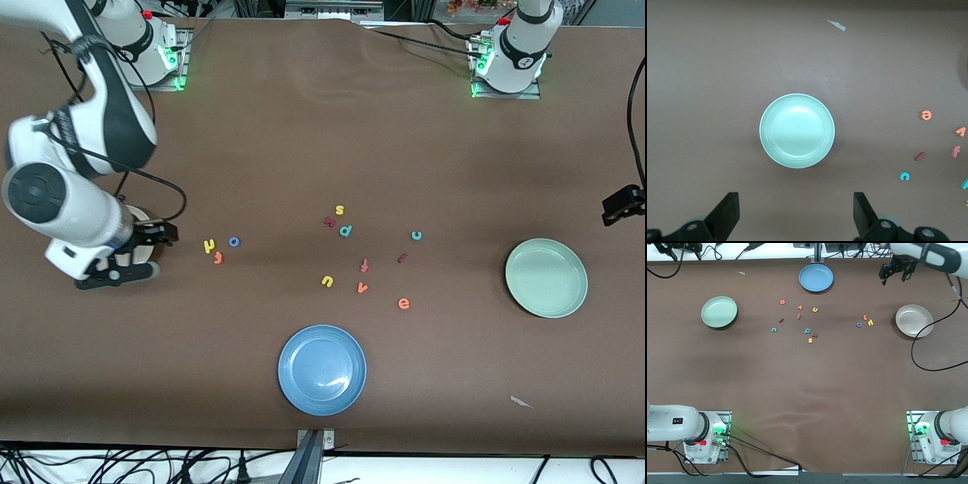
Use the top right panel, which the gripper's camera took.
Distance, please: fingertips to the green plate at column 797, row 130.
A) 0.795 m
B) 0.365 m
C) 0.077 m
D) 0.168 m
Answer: B) 0.365 m
